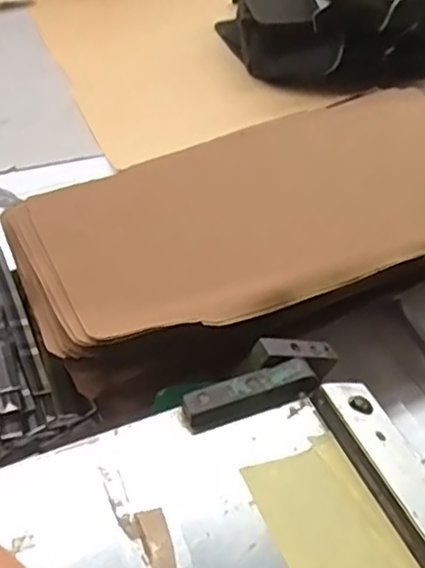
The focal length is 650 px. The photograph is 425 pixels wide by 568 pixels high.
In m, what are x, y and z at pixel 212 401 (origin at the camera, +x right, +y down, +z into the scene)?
(0.000, 0.068, 0.387)

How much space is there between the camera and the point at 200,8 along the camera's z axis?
1.06 meters

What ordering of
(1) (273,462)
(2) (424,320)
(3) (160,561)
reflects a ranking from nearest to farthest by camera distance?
(3) (160,561), (1) (273,462), (2) (424,320)

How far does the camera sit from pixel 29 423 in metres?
0.47

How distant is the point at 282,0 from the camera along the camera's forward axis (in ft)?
2.85

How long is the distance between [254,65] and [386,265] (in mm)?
520

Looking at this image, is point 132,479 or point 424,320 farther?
point 424,320

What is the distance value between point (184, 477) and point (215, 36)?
32.79 inches

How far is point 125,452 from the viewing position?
37.3cm

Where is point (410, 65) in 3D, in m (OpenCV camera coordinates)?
(0.281, -0.311, 0.919)

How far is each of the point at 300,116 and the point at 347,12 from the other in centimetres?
29.2

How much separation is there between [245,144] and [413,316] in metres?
0.22

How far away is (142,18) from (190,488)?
0.85 metres

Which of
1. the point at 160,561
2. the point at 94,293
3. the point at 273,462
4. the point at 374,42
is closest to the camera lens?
the point at 160,561

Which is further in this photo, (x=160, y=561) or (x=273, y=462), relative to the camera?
(x=273, y=462)

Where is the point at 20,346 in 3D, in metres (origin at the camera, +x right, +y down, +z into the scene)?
(-0.148, 0.048, 0.499)

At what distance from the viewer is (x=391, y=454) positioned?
375mm

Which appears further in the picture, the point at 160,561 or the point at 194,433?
the point at 194,433

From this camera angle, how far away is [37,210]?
52.0 cm

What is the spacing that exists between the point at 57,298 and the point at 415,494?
264 mm

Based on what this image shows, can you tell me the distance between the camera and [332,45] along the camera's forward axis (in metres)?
0.86

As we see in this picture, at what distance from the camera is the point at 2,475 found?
361 mm

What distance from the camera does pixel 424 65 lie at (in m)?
0.93
